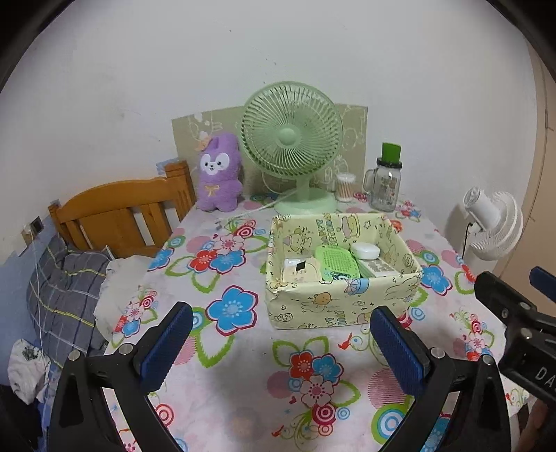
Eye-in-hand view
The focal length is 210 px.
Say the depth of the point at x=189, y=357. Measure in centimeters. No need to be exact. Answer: 25
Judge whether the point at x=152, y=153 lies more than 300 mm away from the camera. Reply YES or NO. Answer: YES.
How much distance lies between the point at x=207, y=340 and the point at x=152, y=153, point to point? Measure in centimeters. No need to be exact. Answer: 63
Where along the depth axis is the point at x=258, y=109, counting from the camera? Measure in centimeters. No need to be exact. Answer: 36
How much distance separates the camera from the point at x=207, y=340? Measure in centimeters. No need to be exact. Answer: 28
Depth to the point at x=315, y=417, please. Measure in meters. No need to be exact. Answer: 0.18
